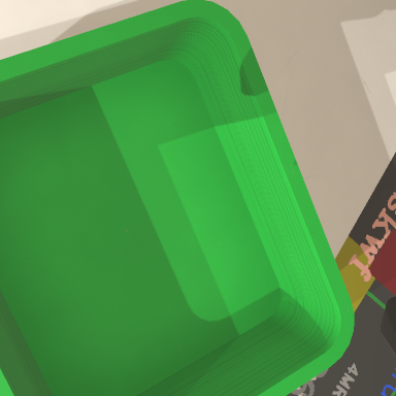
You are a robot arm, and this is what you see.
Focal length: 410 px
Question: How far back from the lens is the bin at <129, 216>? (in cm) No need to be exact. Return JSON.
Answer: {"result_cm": 24}

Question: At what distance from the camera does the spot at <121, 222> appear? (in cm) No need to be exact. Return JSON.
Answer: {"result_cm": 23}

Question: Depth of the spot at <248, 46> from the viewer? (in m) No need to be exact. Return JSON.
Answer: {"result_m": 0.19}

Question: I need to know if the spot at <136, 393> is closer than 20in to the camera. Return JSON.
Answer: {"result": true}

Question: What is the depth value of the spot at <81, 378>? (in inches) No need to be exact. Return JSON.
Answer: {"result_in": 9}

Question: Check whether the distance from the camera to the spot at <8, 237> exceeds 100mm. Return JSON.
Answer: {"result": true}

